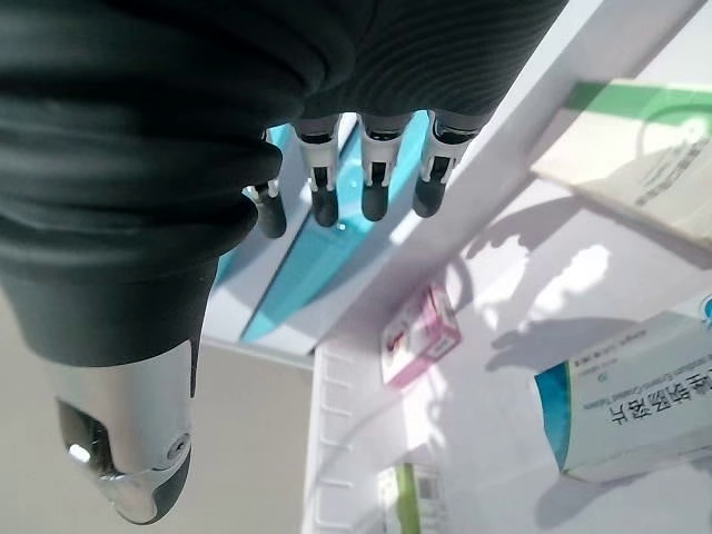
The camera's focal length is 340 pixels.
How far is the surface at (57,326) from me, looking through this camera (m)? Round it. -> 0.05 m.
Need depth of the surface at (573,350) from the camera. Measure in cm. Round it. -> 22 cm.
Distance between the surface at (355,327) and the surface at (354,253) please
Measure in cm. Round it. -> 17 cm.
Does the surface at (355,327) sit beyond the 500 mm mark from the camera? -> Nope.
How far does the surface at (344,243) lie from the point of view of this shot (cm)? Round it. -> 27 cm.
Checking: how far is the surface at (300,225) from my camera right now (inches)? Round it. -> 10 in.
